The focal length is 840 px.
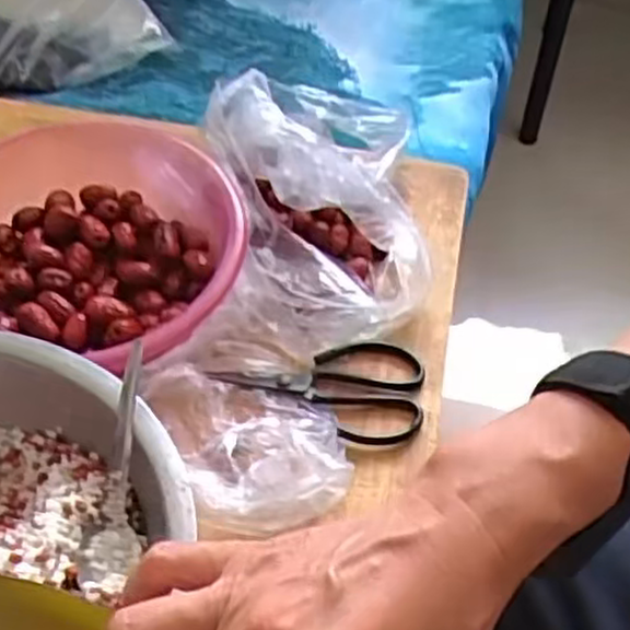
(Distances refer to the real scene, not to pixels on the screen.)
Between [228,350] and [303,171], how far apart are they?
15.5 centimetres

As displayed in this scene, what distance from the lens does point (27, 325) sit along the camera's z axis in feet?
2.005

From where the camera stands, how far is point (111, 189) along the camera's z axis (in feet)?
2.266

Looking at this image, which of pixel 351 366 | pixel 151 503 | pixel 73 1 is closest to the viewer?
pixel 151 503

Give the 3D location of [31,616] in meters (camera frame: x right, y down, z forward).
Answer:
(-0.101, 0.107, 0.289)

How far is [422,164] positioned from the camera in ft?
2.587

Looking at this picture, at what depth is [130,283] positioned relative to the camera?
0.644m

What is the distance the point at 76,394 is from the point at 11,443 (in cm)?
7.1

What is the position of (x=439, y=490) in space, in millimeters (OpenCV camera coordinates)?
(43, 62, 289)

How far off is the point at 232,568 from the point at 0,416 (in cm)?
32.7

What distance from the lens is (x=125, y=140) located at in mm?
693

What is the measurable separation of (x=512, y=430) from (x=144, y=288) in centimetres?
40.2

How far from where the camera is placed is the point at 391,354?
63.7 cm

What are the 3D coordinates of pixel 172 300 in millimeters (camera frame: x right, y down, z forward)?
(-107, -8, 650)

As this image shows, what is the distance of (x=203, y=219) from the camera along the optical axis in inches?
26.64

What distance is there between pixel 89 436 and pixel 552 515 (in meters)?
0.347

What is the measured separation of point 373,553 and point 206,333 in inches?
14.06

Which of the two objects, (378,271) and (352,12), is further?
(352,12)

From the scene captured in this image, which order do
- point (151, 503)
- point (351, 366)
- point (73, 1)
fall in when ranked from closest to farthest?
point (151, 503)
point (351, 366)
point (73, 1)

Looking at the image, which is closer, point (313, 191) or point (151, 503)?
point (151, 503)

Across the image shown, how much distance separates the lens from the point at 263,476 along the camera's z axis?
540 mm

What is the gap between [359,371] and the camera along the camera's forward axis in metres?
0.633

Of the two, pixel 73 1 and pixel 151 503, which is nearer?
pixel 151 503
